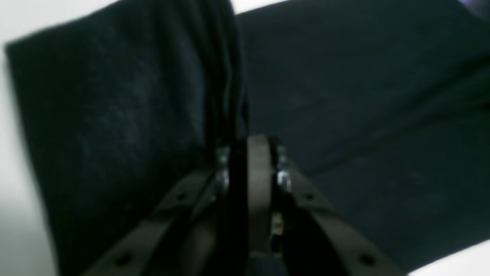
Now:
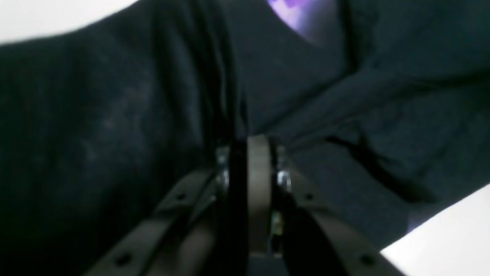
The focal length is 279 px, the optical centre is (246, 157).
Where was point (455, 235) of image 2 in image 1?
out of view
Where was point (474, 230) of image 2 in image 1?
out of view
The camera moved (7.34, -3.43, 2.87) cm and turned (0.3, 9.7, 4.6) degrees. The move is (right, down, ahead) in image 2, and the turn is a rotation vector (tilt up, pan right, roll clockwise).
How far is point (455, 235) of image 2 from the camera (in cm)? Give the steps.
Same point in image 1: out of view, so can't triangulate
Depth by eye ~ 19.0 cm
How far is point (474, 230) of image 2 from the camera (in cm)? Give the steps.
Same point in image 1: out of view, so can't triangulate
Depth by eye ~ 19.3 cm
